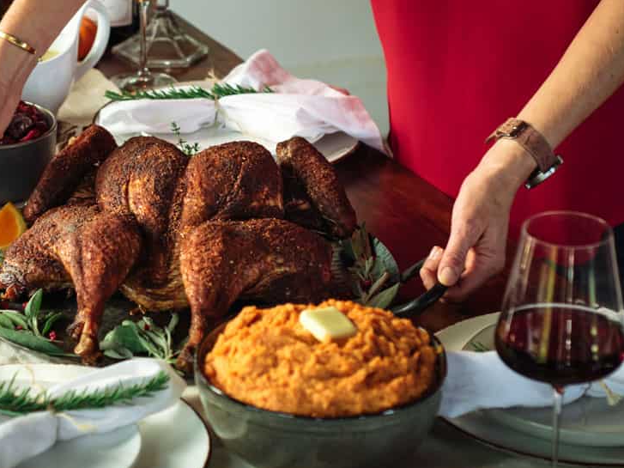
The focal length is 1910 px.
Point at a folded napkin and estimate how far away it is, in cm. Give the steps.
Position in the image: (253, 109)
Endpoints: (100, 112), (364, 107)
Apparent span = sqrt((364 - 100)^2 + (112 - 107)^2) = 264 px
Physical span: about 28.5 cm
Depth = focal length * physical span / apparent span = 1910 * 28.5 / 264 = 206.2 cm
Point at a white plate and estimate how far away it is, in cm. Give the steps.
Position in the image: (223, 135)
Endpoints: (112, 133), (357, 145)
Apparent span = sqrt((357 - 112)^2 + (145 - 133)^2) = 245 px
Physical span: about 26.5 cm
Depth = focal length * physical span / apparent span = 1910 * 26.5 / 245 = 206.6 cm
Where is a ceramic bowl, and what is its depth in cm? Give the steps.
Position in the image: (320, 437)
Endpoints: (211, 427), (421, 441)
Apparent span = sqrt((421 - 211)^2 + (441 - 427)^2) = 210 px
Physical span: about 15.5 cm
Depth = focal length * physical span / apparent span = 1910 * 15.5 / 210 = 141.0 cm
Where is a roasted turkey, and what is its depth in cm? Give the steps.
Position in the image: (178, 230)
Endpoints: (8, 248), (354, 217)
Apparent span = sqrt((354 - 8)^2 + (248 - 217)^2) = 347 px
Physical span: about 31.1 cm
Depth = focal length * physical span / apparent span = 1910 * 31.1 / 347 = 171.2 cm
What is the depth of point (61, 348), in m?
1.609
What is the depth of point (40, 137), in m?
1.916
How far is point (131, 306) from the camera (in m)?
1.687
